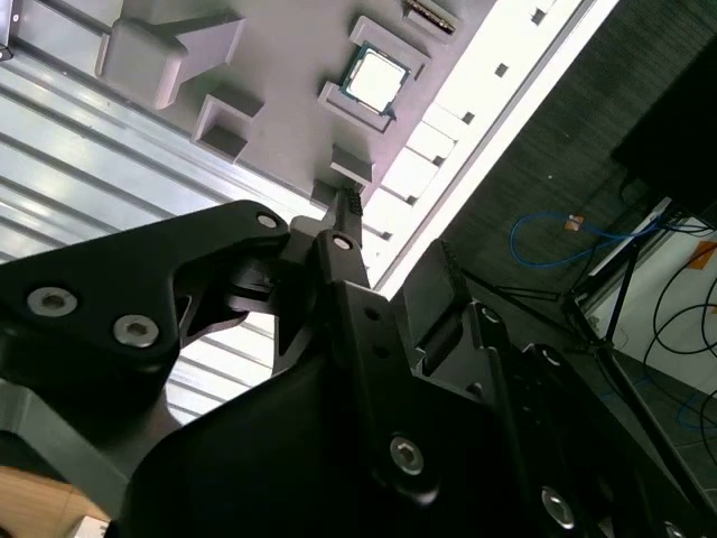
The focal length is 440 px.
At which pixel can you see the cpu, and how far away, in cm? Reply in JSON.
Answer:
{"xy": [375, 79], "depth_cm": 30.7}

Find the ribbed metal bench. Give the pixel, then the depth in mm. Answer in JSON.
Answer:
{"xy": [67, 147], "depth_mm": 358}

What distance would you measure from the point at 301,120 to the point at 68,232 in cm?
24.3

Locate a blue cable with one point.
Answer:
[512, 238]

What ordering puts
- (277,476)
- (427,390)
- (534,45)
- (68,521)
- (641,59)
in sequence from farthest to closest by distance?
(641,59), (68,521), (534,45), (427,390), (277,476)

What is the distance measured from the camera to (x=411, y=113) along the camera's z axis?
0.332m

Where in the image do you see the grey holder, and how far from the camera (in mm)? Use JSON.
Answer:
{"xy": [281, 67], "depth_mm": 316}

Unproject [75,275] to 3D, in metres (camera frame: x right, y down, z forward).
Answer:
(-0.046, 0.001, 0.071)

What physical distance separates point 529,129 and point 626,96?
0.246 m

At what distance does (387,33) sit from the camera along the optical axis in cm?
29.3

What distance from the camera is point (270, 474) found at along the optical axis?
60mm

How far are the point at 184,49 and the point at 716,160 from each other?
111.6 centimetres

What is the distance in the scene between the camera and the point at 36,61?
0.323 metres

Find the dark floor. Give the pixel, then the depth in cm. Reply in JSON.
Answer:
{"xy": [527, 147], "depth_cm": 119.9}

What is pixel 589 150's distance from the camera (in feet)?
3.933

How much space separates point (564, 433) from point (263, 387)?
6.9 centimetres

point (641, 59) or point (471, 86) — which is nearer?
point (471, 86)

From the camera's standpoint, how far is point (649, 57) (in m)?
1.070

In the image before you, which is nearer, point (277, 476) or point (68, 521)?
point (277, 476)

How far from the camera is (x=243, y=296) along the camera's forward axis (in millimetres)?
110

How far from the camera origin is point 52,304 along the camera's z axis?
0.066 m

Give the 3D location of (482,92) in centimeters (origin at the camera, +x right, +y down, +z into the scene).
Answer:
(9.3, -13.0, 33.0)
